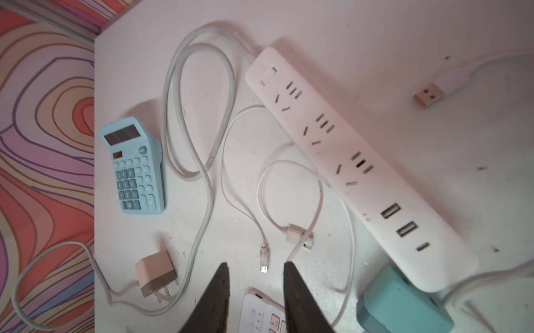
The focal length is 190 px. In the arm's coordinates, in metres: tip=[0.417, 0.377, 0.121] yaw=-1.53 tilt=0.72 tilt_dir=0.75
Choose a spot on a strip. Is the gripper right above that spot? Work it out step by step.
Strip: at (346, 150)
Where the gripper would land: (311, 226)
Offset right in the image ≈ 0.035 m
Offset up in the image ≈ 0.066 m
Image right, in the arm's axes = (cos(yaw), sin(yaw)) = (cos(-1.53), sin(-1.53)) = (0.041, -0.999)
Image up, in the arm's axes = (-sin(yaw), cos(yaw)) = (0.999, 0.041)
Move = offset right * image right + offset up * image up = 0.035 * (0.041, -0.999) + 0.066 * (0.999, 0.041) = (0.067, -0.032) m
Target = tip + move = (0.417, 0.377) + (0.067, -0.032) = (0.484, 0.345) m
Length of the move = sqrt(0.067^2 + (-0.032)^2) = 0.074 m
Lined up (within 0.02 m)? 0.074 >= 0.02, so no
